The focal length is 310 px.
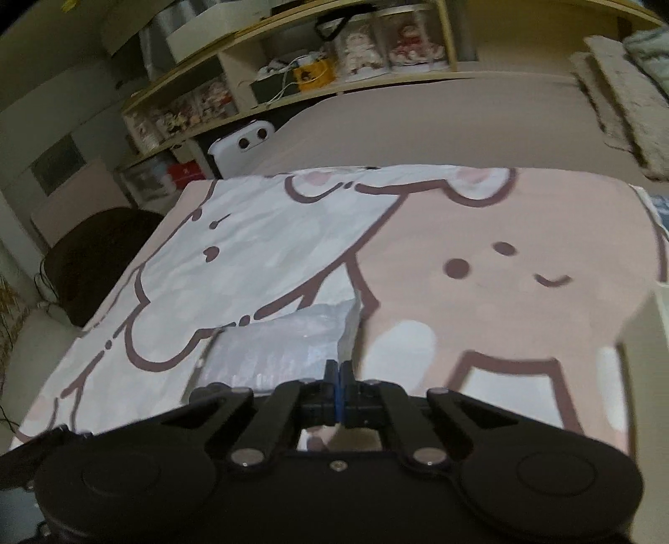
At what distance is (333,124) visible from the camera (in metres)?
0.593

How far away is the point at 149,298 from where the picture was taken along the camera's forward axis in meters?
0.333

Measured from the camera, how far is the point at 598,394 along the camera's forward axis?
0.483 ft

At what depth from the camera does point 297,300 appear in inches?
10.79

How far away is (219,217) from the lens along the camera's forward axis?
16.04 inches

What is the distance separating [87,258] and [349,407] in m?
1.099

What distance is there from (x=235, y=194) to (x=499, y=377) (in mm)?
412

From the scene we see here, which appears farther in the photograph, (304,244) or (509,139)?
(509,139)

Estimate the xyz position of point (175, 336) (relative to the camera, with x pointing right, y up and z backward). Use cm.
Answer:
(-16.9, -4.6, -28.3)

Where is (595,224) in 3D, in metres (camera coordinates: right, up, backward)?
(0.250, 0.065, -0.227)

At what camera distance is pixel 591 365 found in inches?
6.36

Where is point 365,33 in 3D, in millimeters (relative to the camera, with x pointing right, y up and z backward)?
(69, 763, -691)

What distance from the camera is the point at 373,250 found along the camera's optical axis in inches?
11.42

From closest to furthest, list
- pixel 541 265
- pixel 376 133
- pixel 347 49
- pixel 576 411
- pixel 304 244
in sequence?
pixel 576 411 < pixel 541 265 < pixel 304 244 < pixel 376 133 < pixel 347 49

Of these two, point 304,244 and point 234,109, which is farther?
point 234,109

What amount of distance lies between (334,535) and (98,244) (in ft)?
3.746

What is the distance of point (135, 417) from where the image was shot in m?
0.226

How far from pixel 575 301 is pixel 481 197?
15.3cm

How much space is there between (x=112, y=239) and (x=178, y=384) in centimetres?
89.2

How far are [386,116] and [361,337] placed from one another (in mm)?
506

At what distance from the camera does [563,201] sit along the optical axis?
256mm

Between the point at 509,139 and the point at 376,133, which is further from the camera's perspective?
the point at 376,133

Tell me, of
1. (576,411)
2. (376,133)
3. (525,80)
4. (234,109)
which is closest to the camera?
(576,411)
